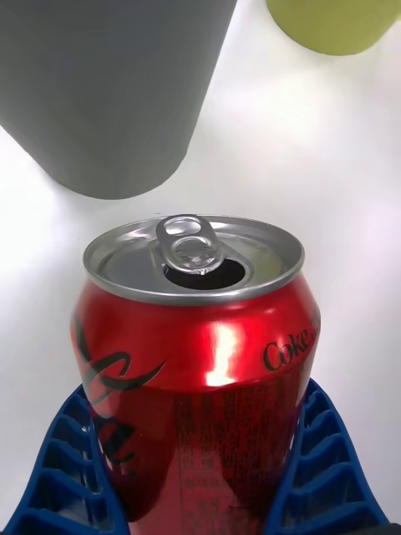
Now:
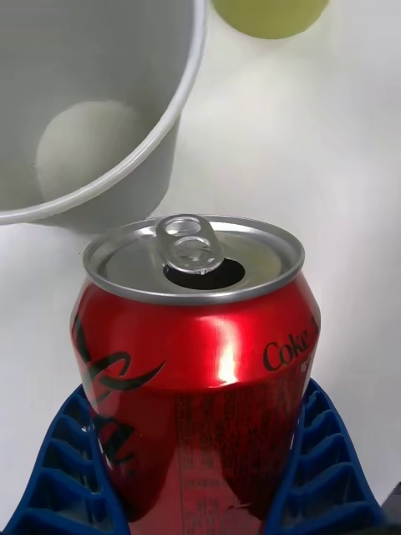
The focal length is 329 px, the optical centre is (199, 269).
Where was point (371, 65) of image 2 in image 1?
out of view
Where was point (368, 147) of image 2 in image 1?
out of view
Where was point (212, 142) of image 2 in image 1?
[240, 133]
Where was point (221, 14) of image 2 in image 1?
[274, 16]
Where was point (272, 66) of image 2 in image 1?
[317, 78]
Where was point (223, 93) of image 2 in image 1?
[261, 89]
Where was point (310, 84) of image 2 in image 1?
[353, 105]
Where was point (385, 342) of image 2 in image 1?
out of view
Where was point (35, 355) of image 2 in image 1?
out of view
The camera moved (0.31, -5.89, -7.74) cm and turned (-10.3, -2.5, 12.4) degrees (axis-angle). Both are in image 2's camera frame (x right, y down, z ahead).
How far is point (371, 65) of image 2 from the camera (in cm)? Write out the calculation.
Match in image 1: out of view, so can't triangulate
Estimated depth ≈ 40.7 cm
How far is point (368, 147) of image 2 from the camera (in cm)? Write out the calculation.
Match in image 1: out of view, so can't triangulate
Estimated depth ≈ 40.2 cm
